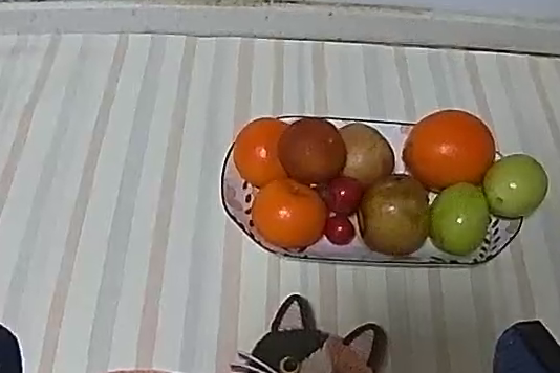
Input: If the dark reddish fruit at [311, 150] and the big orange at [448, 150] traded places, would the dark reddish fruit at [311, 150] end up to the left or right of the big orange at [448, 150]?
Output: Right
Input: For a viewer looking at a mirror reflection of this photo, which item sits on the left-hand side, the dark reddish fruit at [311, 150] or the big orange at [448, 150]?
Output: The big orange
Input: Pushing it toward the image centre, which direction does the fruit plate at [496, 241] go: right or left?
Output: Left
